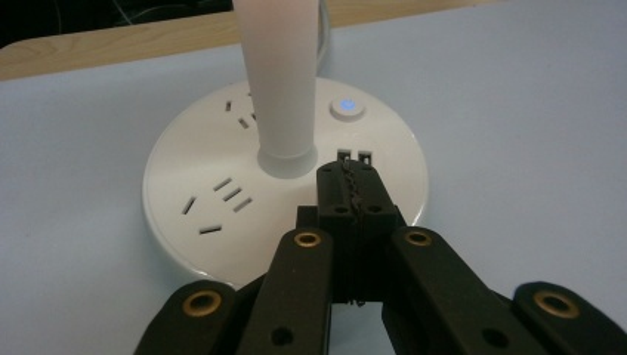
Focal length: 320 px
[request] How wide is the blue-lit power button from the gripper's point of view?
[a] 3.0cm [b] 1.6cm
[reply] [b]
